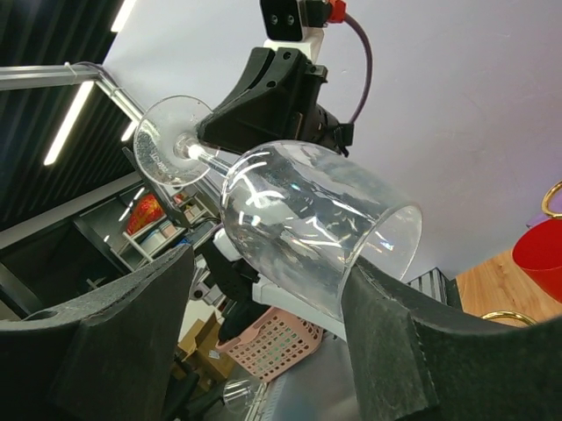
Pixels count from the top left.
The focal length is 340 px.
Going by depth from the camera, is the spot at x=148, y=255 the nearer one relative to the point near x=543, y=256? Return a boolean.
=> False
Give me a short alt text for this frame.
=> A tilted wrist-camera view of a robot gripper holding a clear wine glass in a workshop-like room.
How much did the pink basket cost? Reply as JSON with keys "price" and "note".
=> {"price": null, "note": "can't tell the price from a photo"}
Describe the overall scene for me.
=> The view is steeply tilted, with dark gripper fingers at the bottom and a clear stemmed glass in the middle, held near its stem by another black gripper. A pale surface fills much of the background, with a red item on a wood-look surface at right. On the left there are strip lights on a dark ceiling, shelving, cardboard boxes and a pink basket.
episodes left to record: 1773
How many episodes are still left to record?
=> 1773 episodes
